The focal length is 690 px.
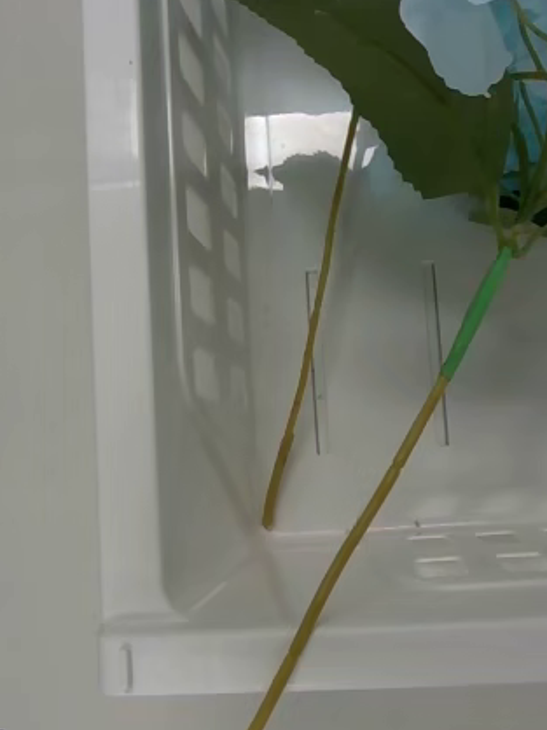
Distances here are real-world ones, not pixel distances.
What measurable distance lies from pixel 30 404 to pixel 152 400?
13.8 cm

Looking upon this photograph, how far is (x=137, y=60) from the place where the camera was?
0.637 feet

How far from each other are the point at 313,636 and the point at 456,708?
0.454ft

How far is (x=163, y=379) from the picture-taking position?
7.37 inches

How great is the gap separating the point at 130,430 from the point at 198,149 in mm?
108

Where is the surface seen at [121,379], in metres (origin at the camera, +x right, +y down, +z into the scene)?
(-0.039, 0.004, 0.181)

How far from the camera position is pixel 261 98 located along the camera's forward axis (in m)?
0.294

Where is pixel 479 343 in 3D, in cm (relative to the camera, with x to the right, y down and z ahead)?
(8.2, -0.9, 26.9)

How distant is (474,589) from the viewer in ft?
0.541

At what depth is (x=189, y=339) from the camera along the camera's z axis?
21.0 centimetres

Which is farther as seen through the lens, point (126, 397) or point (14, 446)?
point (14, 446)

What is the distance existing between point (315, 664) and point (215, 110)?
20.1cm

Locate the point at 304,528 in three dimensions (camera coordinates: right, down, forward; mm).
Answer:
(12, 64, 266)

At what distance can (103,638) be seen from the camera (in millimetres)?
164

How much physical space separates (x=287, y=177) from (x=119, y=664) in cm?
20.0

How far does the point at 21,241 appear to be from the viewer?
0.308m

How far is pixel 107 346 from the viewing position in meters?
0.183

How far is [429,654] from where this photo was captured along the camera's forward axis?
0.153m

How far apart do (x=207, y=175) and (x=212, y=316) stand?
0.050 m

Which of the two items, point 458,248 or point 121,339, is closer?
point 121,339

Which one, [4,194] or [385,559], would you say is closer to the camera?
[385,559]
